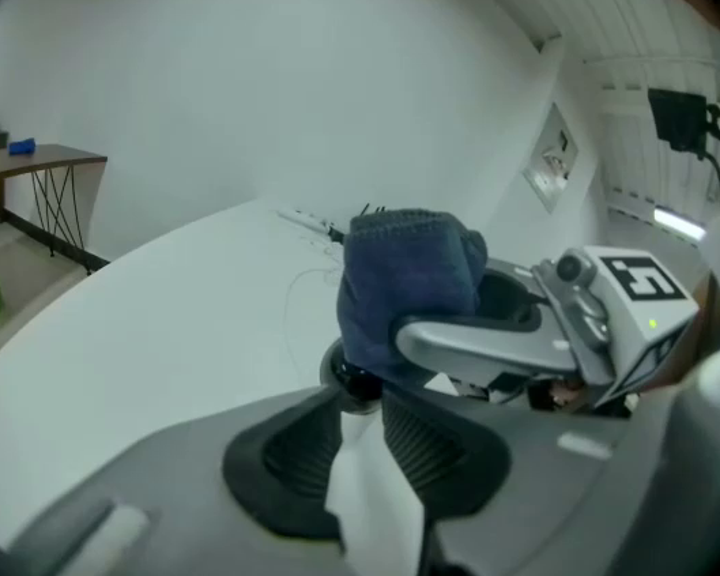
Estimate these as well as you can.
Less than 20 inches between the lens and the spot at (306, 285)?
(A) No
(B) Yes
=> B
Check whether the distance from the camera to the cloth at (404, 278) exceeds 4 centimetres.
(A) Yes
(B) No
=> A
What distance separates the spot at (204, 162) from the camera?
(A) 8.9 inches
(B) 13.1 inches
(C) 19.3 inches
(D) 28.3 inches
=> D
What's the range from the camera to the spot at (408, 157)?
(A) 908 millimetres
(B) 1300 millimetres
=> A
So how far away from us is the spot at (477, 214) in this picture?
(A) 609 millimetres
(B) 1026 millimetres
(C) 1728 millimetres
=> B
